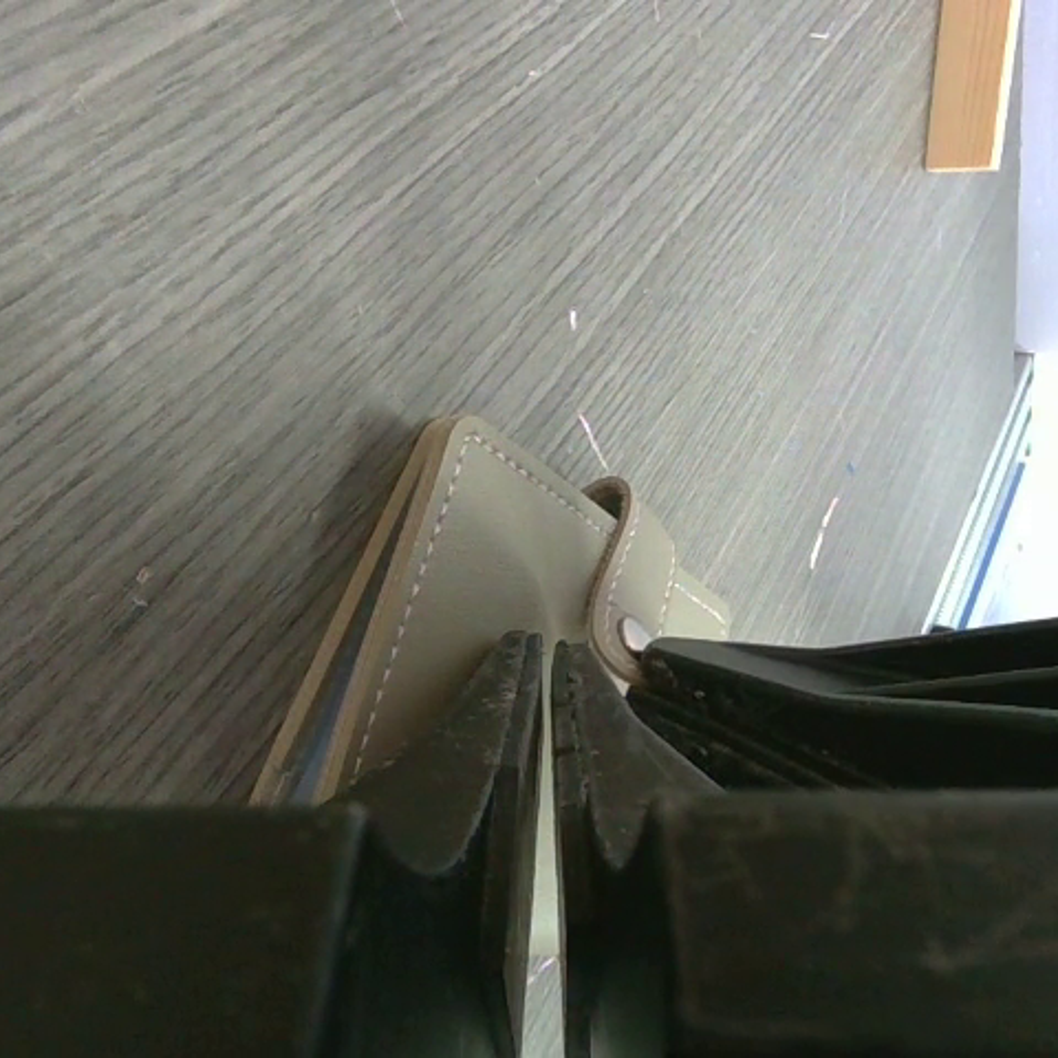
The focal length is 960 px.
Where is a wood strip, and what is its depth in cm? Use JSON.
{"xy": [973, 65], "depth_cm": 32.1}
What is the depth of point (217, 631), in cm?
12.1
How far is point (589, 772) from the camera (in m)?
0.088
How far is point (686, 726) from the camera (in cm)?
14.3
